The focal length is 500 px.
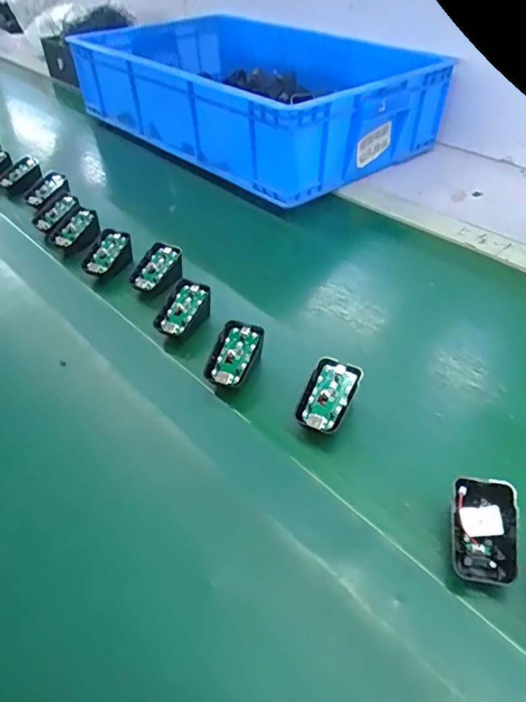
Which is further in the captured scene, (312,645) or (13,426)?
(13,426)

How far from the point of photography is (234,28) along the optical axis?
1278mm

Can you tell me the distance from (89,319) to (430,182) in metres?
0.59

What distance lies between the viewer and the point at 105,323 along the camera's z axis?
54.3 centimetres

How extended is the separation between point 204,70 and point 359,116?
69.6cm

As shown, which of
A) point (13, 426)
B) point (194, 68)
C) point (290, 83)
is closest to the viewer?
point (13, 426)

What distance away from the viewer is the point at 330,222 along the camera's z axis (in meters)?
0.82

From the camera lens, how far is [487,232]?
703 mm

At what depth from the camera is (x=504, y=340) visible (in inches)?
27.44

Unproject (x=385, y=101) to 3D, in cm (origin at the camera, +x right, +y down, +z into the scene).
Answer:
(18.6, -37.9, 76.4)

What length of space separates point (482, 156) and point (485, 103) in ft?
0.30

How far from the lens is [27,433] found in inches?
18.28

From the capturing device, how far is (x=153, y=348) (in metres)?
0.52

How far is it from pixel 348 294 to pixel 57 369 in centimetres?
34.2

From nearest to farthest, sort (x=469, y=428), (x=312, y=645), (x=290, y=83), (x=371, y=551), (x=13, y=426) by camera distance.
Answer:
(x=312, y=645) < (x=371, y=551) < (x=13, y=426) < (x=469, y=428) < (x=290, y=83)

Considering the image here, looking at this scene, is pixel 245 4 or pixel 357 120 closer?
pixel 357 120

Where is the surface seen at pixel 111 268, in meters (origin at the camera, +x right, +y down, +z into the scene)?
(-0.193, -0.105, 0.639)

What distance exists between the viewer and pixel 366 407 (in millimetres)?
798

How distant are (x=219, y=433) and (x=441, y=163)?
0.67m

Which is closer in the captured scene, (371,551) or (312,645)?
(312,645)

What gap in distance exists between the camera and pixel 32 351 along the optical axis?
54.6 centimetres

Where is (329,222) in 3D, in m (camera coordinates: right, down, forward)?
(0.107, -0.209, 0.816)

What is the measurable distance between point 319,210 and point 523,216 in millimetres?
304
